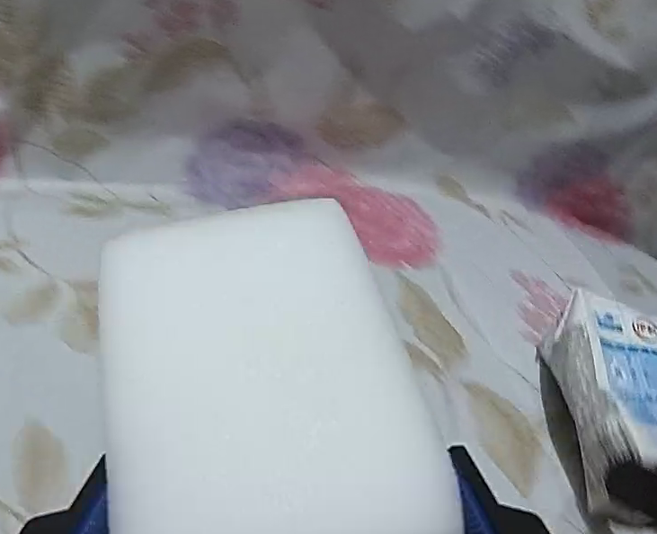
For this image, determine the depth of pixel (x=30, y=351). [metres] That's 0.177 metres.
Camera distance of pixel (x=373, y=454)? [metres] Roughly 0.104 metres from the viewpoint.
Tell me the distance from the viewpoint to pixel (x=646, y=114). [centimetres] That's 38.3 centimetres.
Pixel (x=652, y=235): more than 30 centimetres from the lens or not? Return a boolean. true
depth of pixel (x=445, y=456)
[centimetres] Approximately 10.6 centimetres.
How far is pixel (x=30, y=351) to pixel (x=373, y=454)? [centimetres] The distance is about 13.8 centimetres.
